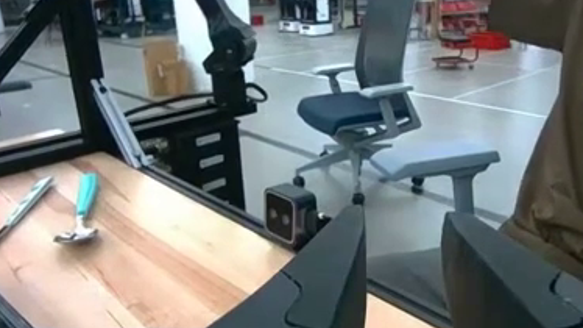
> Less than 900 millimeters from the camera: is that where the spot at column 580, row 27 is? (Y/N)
Y
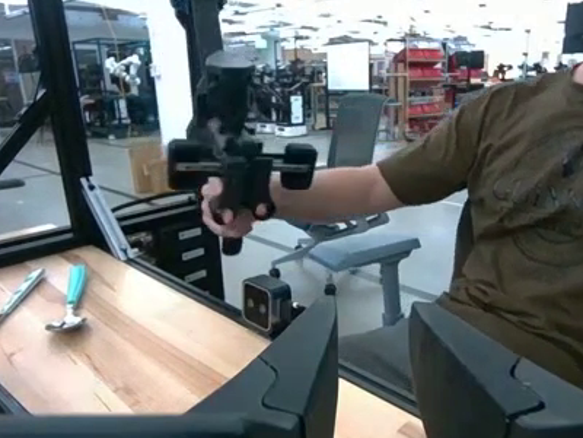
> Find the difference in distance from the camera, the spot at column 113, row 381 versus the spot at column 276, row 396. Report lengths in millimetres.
around 351 millimeters
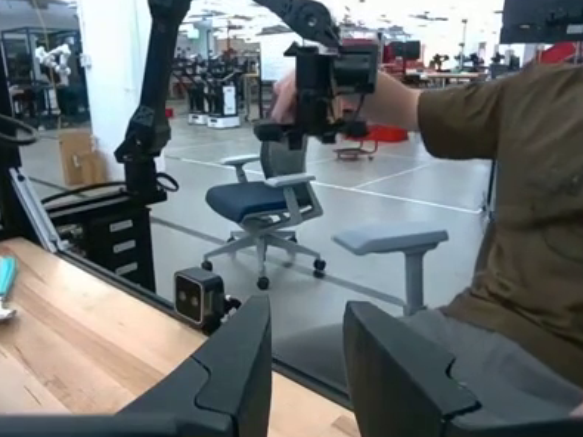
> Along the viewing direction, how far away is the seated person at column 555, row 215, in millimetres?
around 572 millimeters
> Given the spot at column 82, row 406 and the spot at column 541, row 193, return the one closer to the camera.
the spot at column 82, row 406
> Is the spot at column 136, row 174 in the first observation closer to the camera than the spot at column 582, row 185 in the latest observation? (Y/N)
N
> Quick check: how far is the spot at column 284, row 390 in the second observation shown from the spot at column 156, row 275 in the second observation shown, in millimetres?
around 592 millimeters
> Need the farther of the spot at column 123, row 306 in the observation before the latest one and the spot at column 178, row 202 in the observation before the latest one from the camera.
the spot at column 178, row 202 in the observation before the latest one
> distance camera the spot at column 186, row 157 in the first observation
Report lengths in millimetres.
around 856 millimeters
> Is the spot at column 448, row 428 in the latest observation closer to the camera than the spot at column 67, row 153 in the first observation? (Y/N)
Y
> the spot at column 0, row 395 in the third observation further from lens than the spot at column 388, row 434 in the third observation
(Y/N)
Y
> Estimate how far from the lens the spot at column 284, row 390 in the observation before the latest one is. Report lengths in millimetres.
around 63 millimeters
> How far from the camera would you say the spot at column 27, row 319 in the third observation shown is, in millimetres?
around 474 millimeters
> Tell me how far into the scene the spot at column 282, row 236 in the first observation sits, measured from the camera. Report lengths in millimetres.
around 477 millimeters
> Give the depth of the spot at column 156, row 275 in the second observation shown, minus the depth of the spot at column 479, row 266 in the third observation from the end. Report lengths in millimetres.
549 millimeters
